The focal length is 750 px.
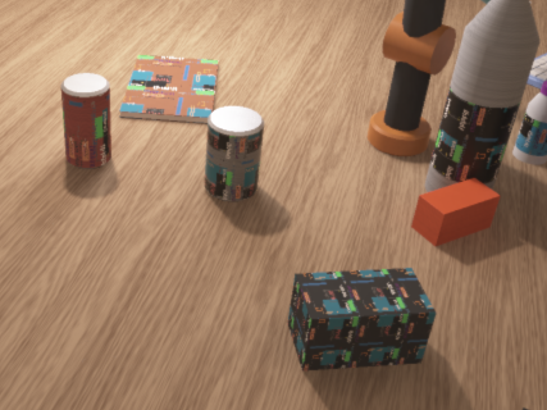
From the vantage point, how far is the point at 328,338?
0.759 m

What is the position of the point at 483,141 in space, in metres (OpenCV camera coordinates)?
(0.265, -0.081, 0.989)

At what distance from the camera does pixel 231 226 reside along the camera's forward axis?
96.6 cm

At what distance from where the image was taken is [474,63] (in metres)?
0.942

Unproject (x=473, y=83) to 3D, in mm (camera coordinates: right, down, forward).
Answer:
(244, -149, 954)

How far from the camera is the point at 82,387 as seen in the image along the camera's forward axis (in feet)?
2.392

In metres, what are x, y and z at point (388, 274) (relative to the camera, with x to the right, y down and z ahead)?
(0.119, 0.073, 0.806)

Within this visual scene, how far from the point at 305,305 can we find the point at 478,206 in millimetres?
330

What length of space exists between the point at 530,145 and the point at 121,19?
0.813 meters

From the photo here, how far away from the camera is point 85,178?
1.019 meters

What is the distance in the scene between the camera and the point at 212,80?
127.3cm

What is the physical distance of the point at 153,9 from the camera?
1.542m

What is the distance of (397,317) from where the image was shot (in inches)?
29.92

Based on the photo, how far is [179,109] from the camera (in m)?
1.179

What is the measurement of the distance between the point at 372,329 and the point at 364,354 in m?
0.035
